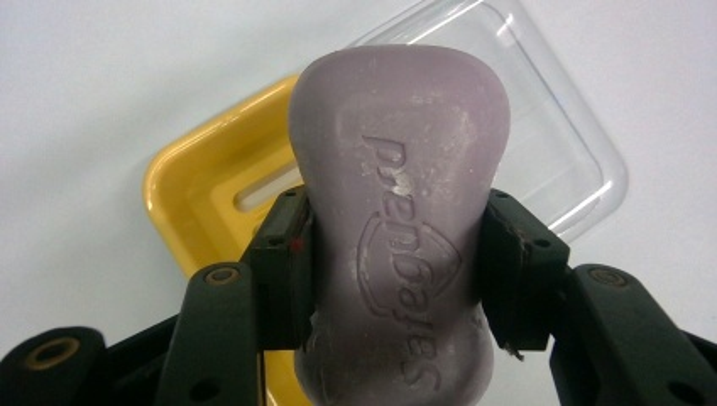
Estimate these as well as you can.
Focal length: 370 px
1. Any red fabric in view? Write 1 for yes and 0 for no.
0
